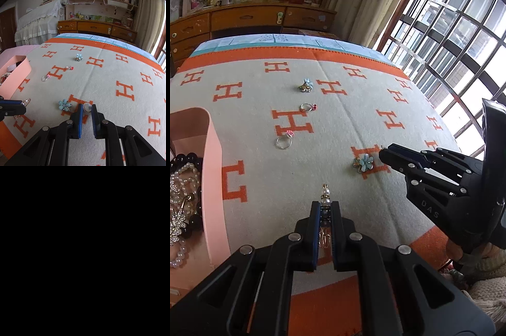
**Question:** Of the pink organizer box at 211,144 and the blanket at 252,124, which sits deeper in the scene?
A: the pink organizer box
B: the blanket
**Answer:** B

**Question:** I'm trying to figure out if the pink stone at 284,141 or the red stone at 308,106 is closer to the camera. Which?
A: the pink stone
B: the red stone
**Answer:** A

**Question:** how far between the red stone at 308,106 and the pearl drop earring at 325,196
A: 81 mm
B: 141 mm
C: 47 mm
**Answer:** B

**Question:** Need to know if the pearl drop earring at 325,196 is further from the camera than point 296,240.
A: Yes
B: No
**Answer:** A

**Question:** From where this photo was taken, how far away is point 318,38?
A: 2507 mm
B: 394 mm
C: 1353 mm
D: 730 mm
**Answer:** B

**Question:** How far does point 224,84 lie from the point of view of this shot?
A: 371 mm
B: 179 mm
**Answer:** B

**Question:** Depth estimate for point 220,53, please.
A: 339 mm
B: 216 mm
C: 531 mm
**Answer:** B

